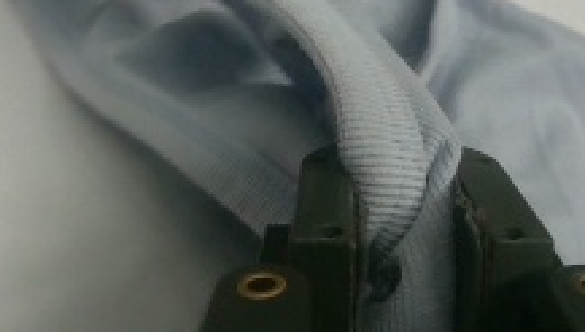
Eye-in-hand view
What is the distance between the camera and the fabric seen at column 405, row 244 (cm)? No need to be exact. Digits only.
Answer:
9
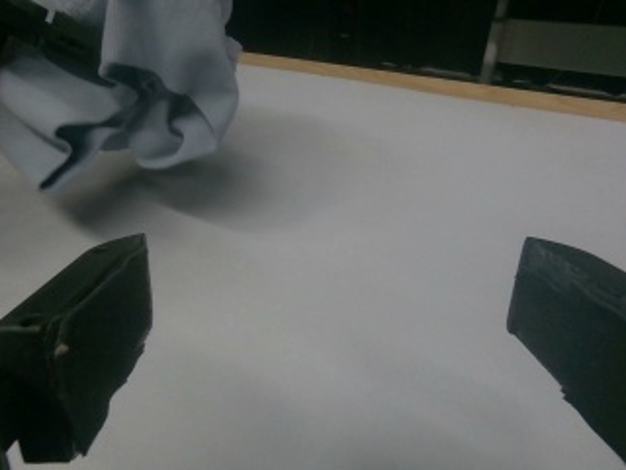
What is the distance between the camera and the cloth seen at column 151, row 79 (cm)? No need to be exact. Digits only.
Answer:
23
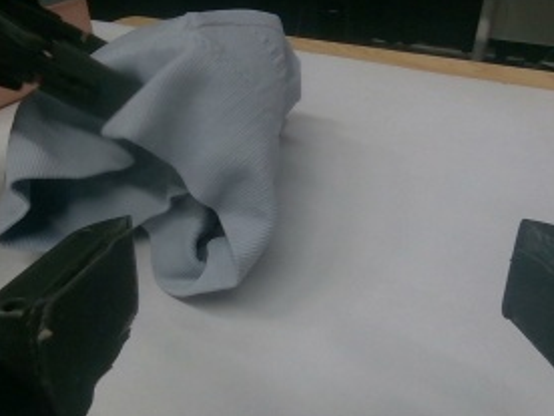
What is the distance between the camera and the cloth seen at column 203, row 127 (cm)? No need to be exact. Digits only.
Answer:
20
